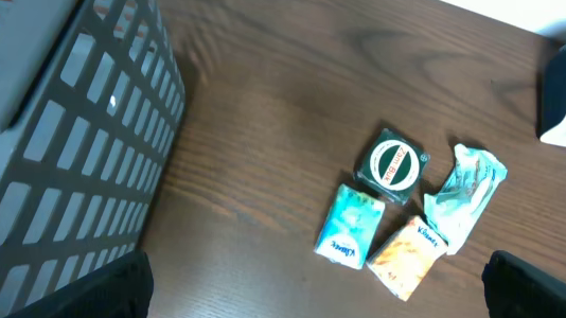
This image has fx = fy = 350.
If this photo were printed on thin paper, held up to a light and viewed from the back, on which side would the grey basket at column 81, row 90 be: right or left?
Answer:
right
If the picture were rotated 90 degrees to the right, would the mint packet at column 356, row 211 sit above or below the soft green-and-white packet at column 453, row 208?
Answer:
above
